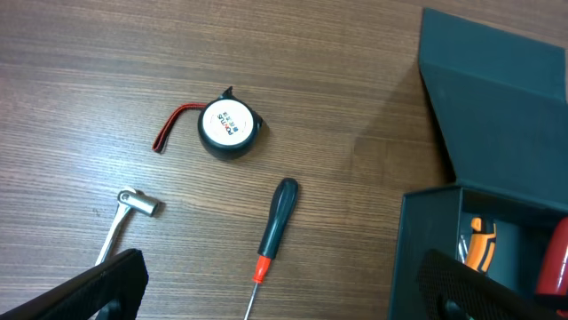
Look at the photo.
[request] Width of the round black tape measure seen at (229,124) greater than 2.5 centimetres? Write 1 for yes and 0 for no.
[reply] 1
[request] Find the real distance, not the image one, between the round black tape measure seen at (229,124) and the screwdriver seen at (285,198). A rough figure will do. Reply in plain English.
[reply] I'd say 8 centimetres.
